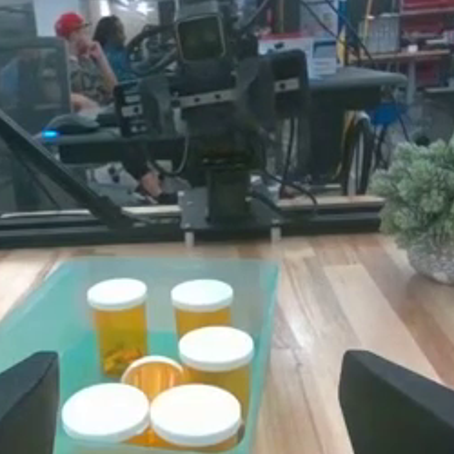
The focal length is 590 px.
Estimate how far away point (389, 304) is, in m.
0.54
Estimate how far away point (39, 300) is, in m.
0.46
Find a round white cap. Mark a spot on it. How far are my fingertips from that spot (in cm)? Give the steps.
Where the fingertips would meet: pixel (202, 371), depth ~ 10.9 cm
Round white cap: pixel (218, 344), depth ~ 35.5 cm
Ahead = object depth - fingertip depth = 35.5 - 10.9 = 24.6 cm
Right of the fingertips ~ 3.4 cm
Down from the fingertips ~ 2.5 cm
Straight-line distance = sqrt(ahead**2 + right**2 + down**2) = sqrt(24.6**2 + 3.4**2 + 2.5**2) = 25.0 cm
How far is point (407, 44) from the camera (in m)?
3.71
